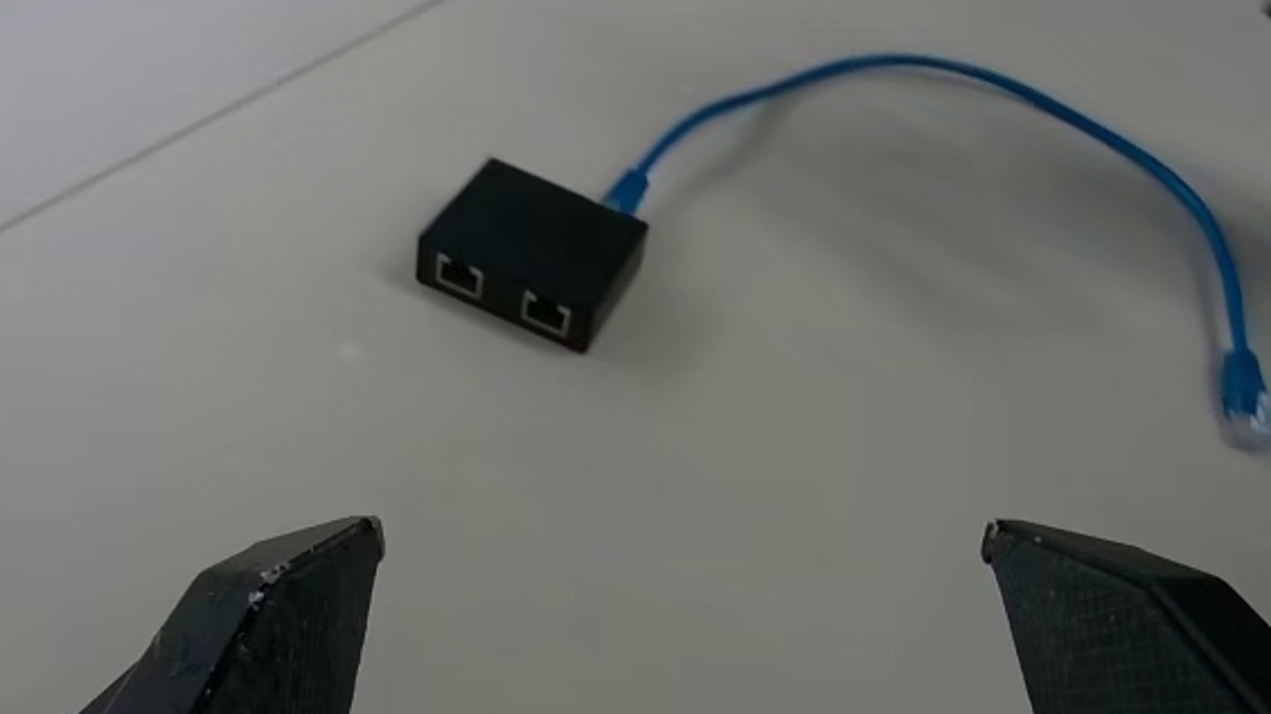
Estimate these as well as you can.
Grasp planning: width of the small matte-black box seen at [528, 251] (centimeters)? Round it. ~5 centimeters
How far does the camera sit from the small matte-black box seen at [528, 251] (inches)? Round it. ~9 inches
